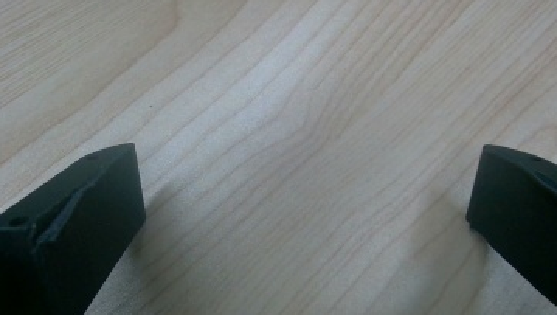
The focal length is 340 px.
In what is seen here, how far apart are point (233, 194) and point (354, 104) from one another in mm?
57

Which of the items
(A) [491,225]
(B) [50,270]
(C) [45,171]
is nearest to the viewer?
(B) [50,270]

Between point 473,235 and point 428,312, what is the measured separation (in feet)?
0.10

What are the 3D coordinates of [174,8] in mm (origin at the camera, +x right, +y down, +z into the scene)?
(-46, -65, 147)

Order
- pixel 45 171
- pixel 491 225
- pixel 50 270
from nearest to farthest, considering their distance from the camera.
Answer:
pixel 50 270 < pixel 491 225 < pixel 45 171

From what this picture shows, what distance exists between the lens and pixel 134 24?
0.14 meters

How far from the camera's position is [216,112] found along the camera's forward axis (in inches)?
5.03

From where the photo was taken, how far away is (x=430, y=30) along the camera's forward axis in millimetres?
143

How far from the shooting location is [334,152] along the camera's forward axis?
12.2 centimetres

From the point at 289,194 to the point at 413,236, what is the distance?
0.04 metres

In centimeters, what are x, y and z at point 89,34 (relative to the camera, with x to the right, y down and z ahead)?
(-8.0, -5.2, 14.1)

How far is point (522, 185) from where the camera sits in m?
0.07

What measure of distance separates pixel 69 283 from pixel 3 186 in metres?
0.08

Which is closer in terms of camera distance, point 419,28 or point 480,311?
point 480,311

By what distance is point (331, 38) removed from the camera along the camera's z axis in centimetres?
14.1

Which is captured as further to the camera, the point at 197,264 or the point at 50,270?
the point at 197,264

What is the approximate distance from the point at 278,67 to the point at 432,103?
0.202ft

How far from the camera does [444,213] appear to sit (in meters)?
0.11

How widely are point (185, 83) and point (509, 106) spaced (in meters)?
0.13

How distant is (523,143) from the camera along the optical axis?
0.12 meters

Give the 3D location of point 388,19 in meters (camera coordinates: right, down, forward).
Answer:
(0.048, -0.060, 0.145)

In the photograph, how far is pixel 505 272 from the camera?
108 millimetres

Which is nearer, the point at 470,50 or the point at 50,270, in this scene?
the point at 50,270
